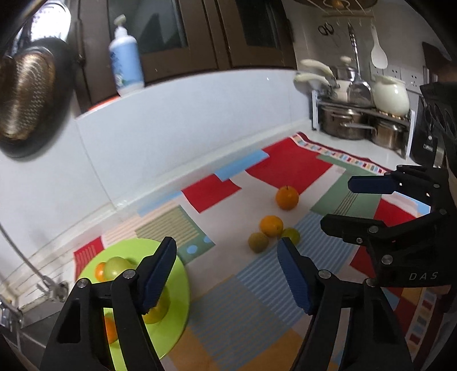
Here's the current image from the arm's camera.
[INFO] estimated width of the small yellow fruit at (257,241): 1.1 in
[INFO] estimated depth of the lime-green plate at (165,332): 5.5 in
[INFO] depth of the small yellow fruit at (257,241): 8.9 in
